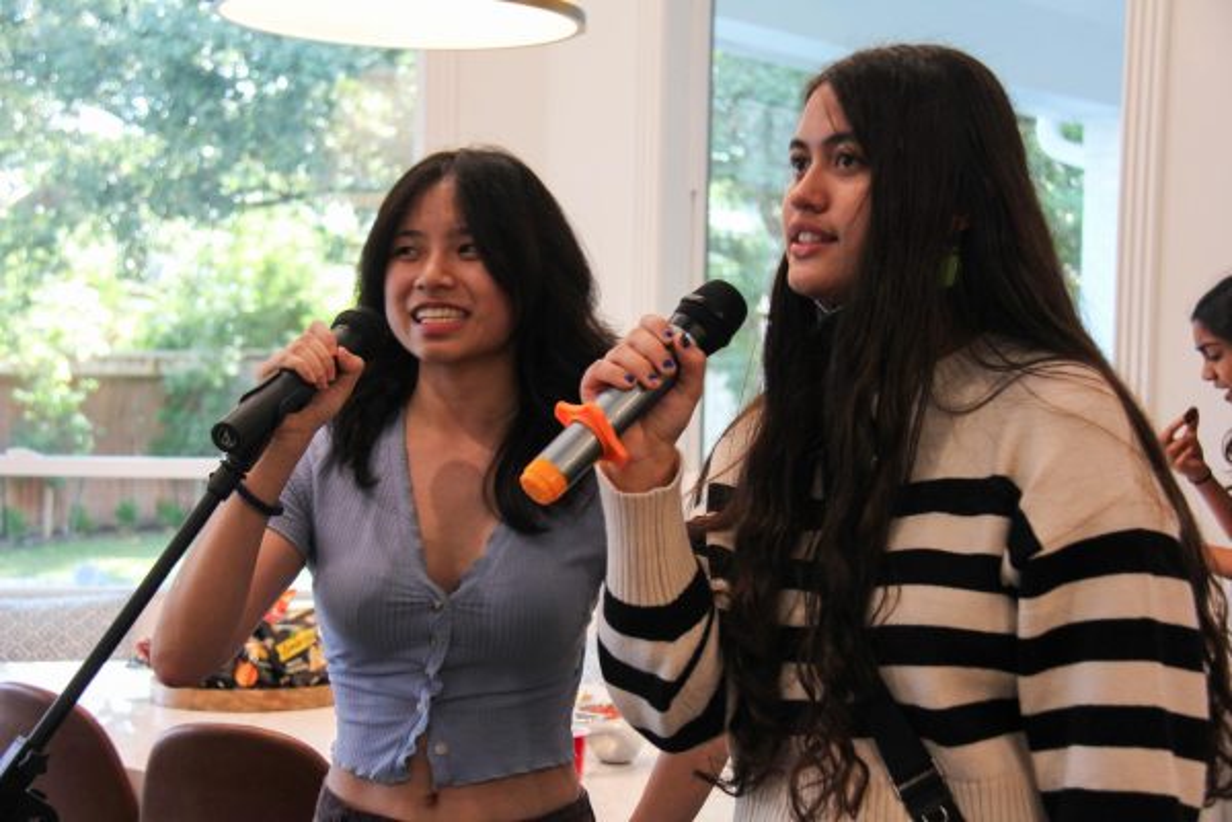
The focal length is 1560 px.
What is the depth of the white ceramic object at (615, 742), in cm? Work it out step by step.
Edges: (588, 742), (642, 742)
Physical span ≈ 9.2 cm
Span in pixels = 642 - 588 = 54 px
Distance from the camera = focal length · physical span / span in pixels = 1560 · 9.2 / 54 = 265.8 cm
